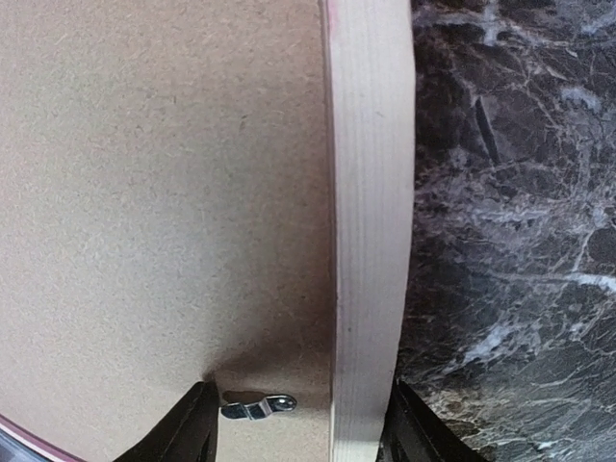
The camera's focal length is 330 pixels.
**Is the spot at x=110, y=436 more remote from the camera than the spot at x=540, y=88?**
yes

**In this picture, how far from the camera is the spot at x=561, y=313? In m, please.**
0.081 m

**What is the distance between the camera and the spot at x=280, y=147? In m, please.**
0.073 m

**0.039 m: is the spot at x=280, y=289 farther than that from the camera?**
yes

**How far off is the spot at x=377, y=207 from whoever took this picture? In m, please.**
0.066 m

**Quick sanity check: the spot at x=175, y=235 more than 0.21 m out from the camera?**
no

